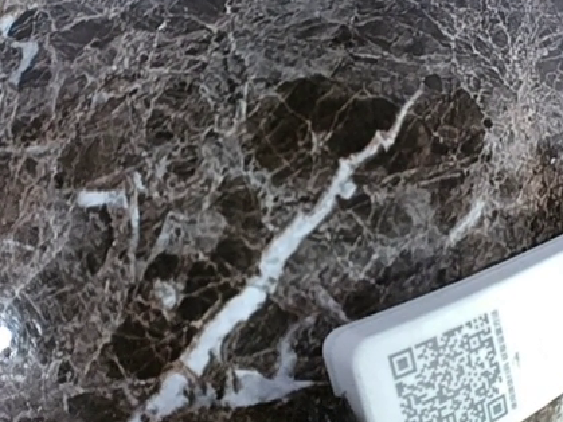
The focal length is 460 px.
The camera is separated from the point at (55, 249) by nine centimetres.
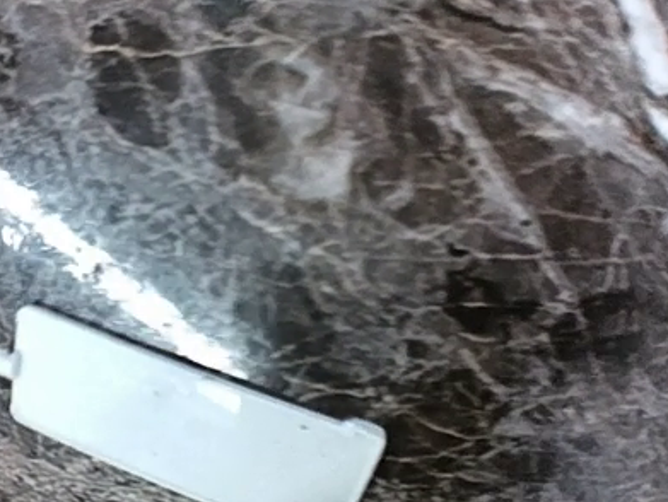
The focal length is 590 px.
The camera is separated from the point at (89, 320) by nine centimetres.
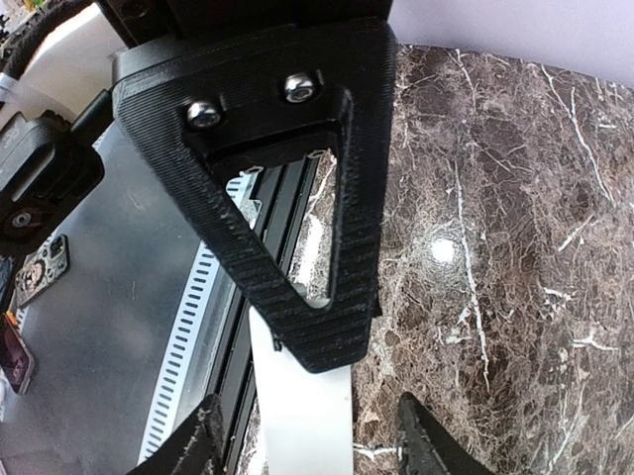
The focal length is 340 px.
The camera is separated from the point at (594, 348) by twenty-seven centimetres.
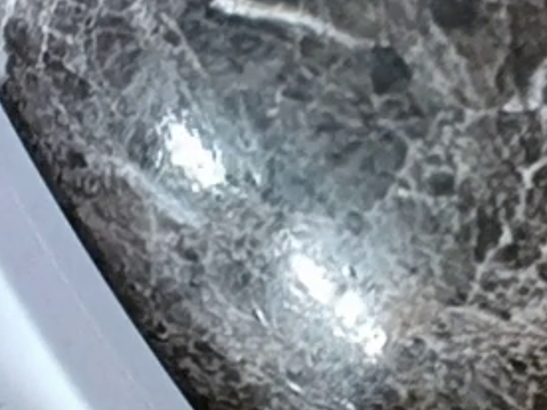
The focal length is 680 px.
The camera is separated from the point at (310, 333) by ten centimetres.
